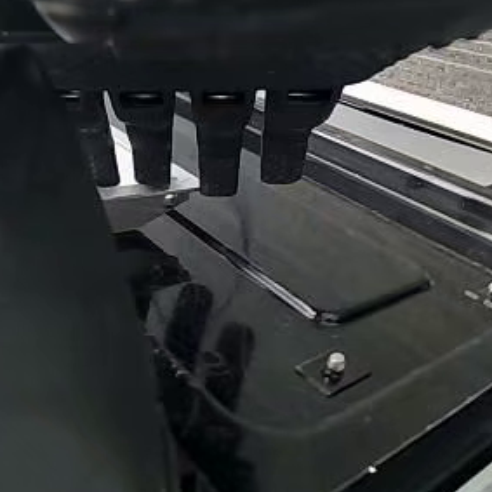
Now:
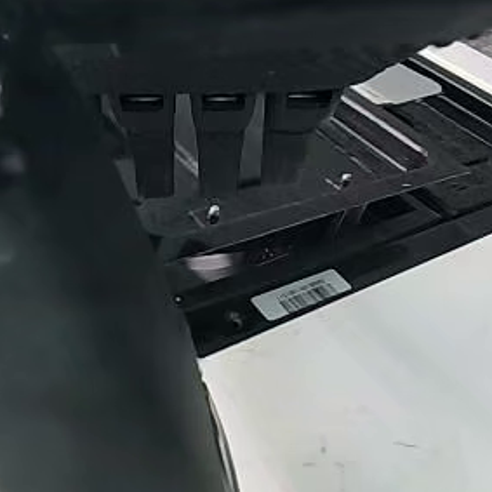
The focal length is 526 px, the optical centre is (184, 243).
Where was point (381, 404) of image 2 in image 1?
out of view
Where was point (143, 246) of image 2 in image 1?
on the gripper
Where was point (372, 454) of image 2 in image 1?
out of view
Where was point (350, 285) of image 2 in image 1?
out of view
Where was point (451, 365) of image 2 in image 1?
out of view
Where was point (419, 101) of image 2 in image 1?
out of view
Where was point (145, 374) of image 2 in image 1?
on the gripper
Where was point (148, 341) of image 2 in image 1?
on the gripper
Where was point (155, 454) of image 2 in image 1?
on the gripper
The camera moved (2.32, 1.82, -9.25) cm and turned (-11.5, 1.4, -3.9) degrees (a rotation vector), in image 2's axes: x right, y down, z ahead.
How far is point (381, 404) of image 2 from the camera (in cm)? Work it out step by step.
Match in image 1: out of view, so can't triangulate
Depth ≈ 20.0 cm
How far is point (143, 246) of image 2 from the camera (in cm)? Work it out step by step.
Match in image 1: it moves with the camera, so can't triangulate
Depth ≈ 6.1 cm
